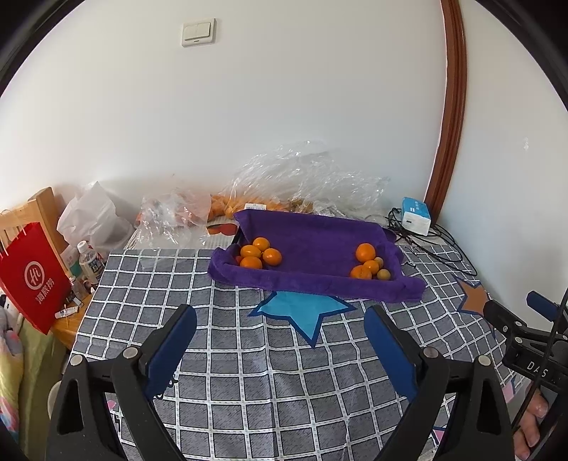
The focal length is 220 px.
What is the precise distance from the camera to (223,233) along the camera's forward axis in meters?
0.496

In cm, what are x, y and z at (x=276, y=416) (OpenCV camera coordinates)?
(-0.5, 20.0, 19.9)

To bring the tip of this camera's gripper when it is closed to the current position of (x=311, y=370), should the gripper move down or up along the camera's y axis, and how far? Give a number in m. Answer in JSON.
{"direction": "down", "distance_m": 0.130}

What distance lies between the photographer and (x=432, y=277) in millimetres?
403

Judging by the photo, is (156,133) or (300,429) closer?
(300,429)

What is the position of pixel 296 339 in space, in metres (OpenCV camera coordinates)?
(0.023, 0.134, 0.293)

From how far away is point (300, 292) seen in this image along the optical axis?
367 millimetres

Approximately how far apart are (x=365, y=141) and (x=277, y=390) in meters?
0.641

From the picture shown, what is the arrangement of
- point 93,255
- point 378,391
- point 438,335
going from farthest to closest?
1. point 93,255
2. point 438,335
3. point 378,391

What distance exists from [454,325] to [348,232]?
32.4 cm

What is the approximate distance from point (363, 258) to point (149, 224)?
0.460 m

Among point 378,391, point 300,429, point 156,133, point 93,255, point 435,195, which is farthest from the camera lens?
point 435,195

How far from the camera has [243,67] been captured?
41.0 centimetres

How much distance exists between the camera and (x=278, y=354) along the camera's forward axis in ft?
0.883

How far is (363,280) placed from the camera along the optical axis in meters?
0.348

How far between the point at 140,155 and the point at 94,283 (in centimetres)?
38.1

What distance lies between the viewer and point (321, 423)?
0.630 ft

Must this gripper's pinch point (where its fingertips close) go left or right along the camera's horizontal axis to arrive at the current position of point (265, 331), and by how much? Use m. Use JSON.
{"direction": "left", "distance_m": 0.022}

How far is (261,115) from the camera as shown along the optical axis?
49.7 centimetres

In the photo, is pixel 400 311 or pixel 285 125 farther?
pixel 285 125

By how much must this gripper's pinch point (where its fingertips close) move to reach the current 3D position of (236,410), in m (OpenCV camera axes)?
(-0.052, 0.160, 0.071)

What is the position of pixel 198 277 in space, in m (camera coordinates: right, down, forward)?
(-0.150, 0.057, 0.375)

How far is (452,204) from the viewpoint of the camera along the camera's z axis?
22.86 inches

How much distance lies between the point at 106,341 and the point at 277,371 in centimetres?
26.5

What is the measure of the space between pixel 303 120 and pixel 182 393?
633 millimetres

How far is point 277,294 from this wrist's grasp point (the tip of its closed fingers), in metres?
0.235

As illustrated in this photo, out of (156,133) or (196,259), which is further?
(156,133)
